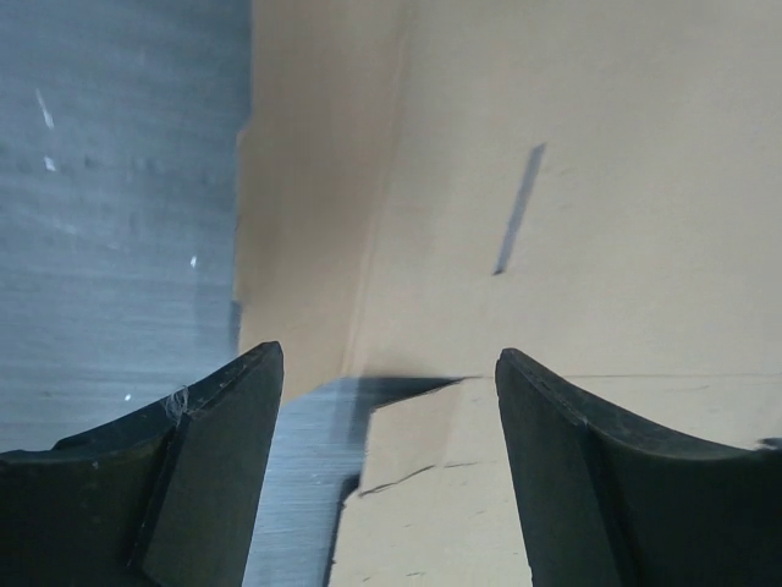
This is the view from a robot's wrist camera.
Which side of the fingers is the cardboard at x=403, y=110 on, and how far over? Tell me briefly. 0.6 cm to the right.
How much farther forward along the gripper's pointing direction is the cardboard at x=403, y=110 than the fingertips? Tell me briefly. I'd say 8.5 cm.
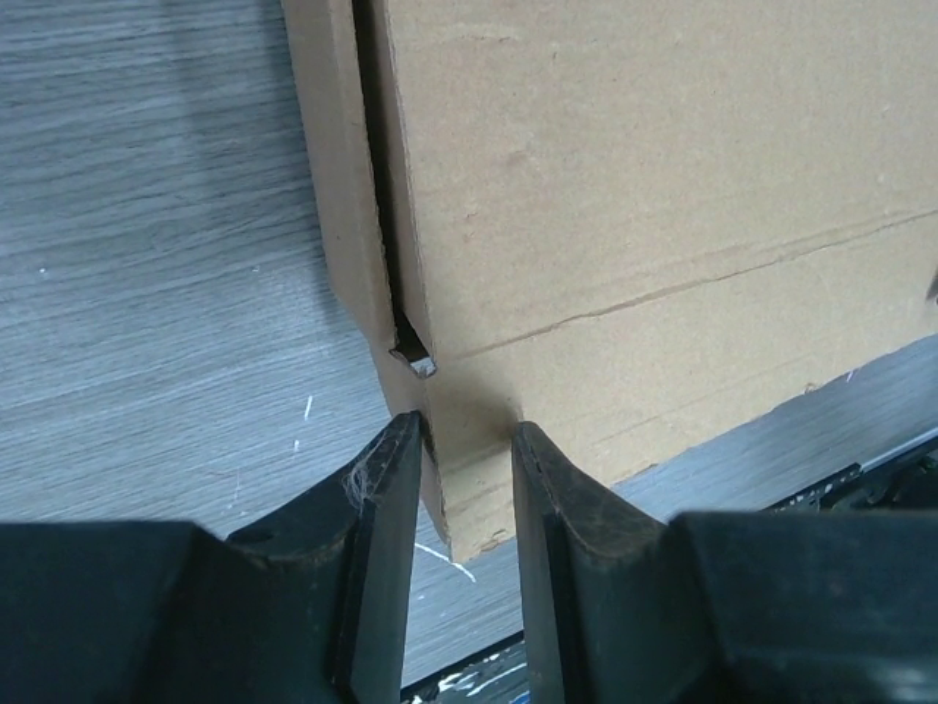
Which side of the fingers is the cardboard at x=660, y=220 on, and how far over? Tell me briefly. 5.2 cm to the right.
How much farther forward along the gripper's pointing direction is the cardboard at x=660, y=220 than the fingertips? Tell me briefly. I'd say 4.1 cm.
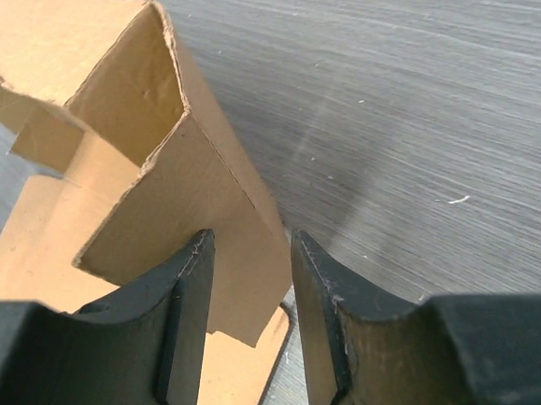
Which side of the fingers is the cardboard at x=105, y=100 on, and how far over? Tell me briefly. 5.8 cm to the left.
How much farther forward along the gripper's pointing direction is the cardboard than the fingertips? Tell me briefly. I'd say 3.9 cm.
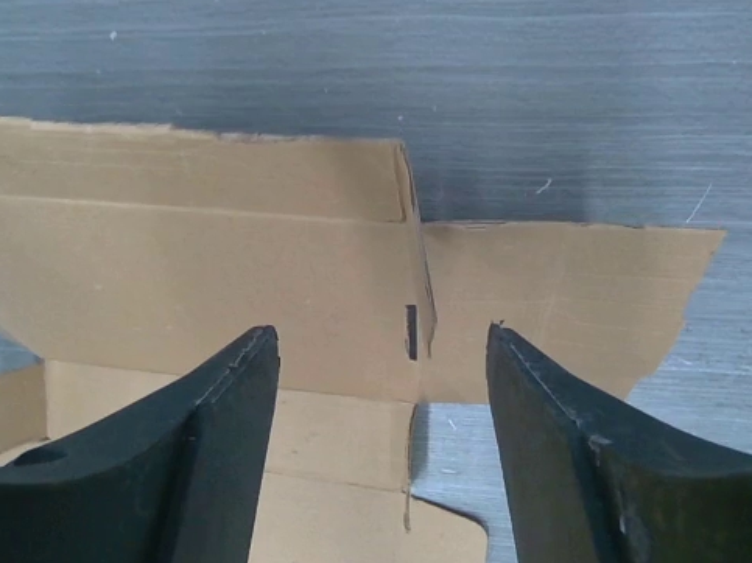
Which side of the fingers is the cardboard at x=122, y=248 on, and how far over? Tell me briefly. 11.7 cm to the left.
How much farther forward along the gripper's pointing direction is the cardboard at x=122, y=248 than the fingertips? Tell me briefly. I'd say 10.0 cm.
